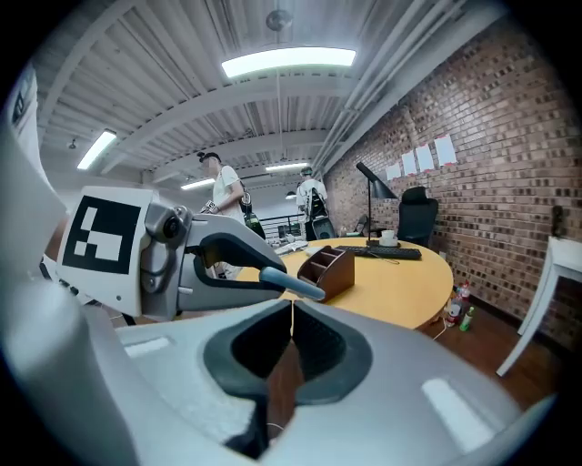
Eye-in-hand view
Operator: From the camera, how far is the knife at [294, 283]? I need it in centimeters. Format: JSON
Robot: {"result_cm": 14.2}
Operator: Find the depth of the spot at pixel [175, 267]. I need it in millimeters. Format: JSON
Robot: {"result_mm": 92}
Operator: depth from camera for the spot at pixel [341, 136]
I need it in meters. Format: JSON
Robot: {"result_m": 2.576}
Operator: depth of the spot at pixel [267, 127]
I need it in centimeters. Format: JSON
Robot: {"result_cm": 261.2}
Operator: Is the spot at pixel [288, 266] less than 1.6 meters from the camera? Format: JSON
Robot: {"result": true}
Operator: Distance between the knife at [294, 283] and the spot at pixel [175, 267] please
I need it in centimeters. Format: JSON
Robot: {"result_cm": 11.5}
